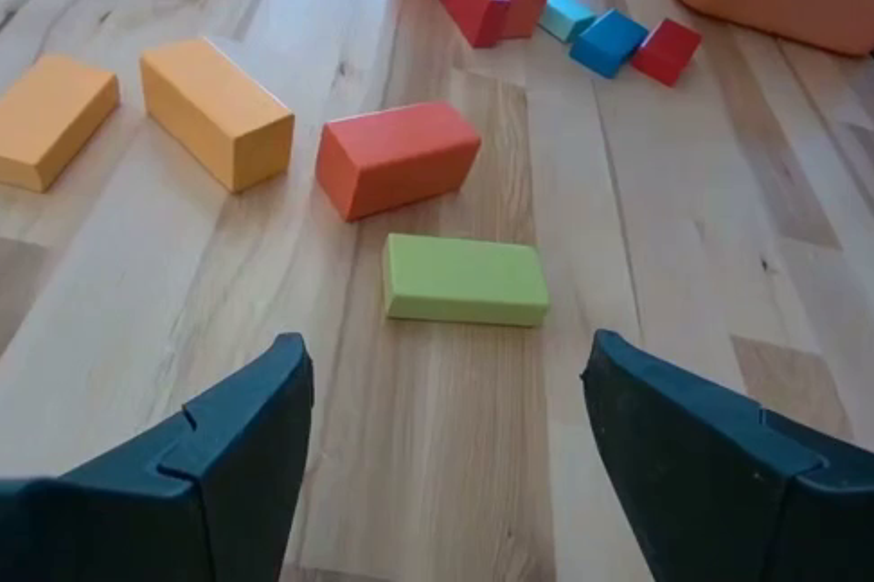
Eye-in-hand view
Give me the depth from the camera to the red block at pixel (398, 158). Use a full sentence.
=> The red block at pixel (398, 158) is at a depth of 22.5 cm.
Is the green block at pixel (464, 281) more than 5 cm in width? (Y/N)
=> N
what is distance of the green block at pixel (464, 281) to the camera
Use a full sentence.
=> Looking through the camera, the green block at pixel (464, 281) is about 21.3 cm away.
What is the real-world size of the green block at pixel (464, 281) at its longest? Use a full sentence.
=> The true length of the green block at pixel (464, 281), not its pixel size, is 6.2 cm.
